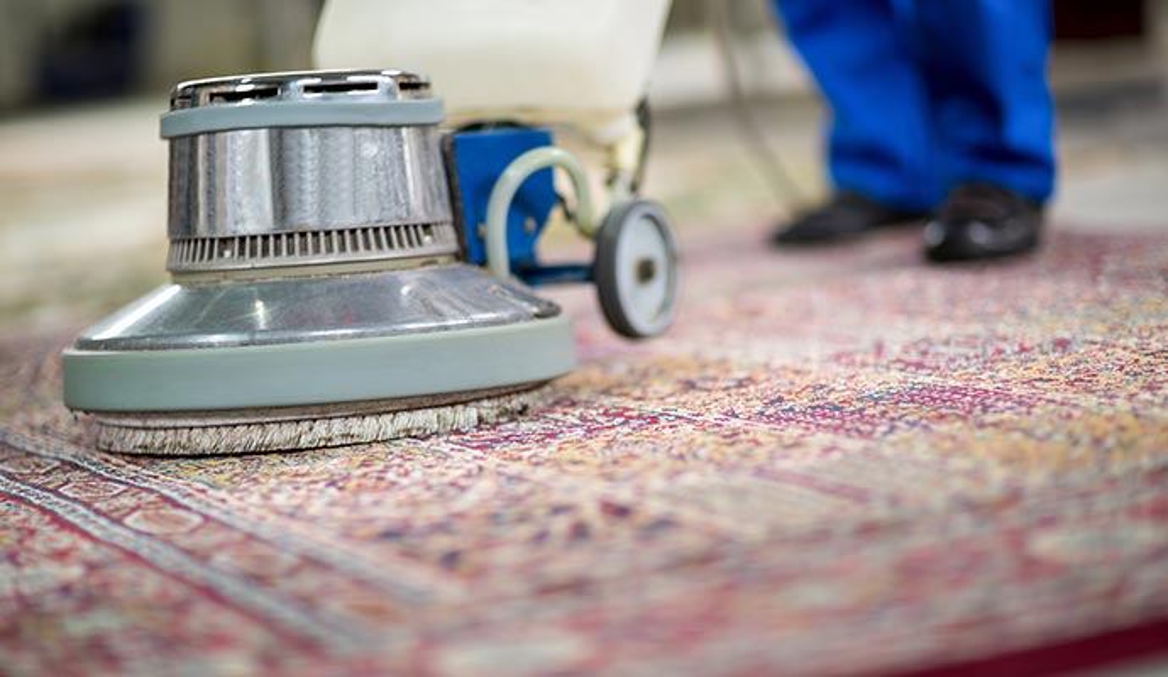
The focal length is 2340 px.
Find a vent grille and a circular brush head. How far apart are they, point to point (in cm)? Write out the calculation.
Vent grille: at (312, 247), depth ~ 202.7 cm
Circular brush head: at (308, 423), depth ~ 200.1 cm
Difference in the image plane ~ 15.2 cm
Depth difference = 202.7 - 200.1 = 2.6 cm
Total distance = sqrt(difference in the image plane**2 + depth difference**2) = sqrt(15.2**2 + 2.6**2) = 15.4 cm
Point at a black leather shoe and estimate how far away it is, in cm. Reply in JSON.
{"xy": [842, 220], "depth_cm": 337.3}
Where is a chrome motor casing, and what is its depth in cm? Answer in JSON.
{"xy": [312, 264], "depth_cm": 202.3}
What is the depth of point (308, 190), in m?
2.020
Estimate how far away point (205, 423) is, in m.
2.001
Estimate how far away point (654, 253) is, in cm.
228.3
